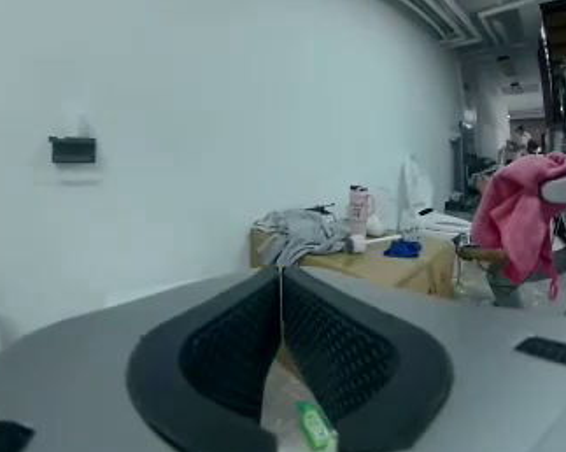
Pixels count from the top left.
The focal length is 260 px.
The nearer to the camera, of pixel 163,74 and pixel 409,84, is pixel 163,74.
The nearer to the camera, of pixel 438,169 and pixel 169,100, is pixel 169,100.
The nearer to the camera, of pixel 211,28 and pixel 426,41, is pixel 211,28.
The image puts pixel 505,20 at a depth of 1.89 m.
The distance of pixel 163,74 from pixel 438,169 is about 2.96 m.
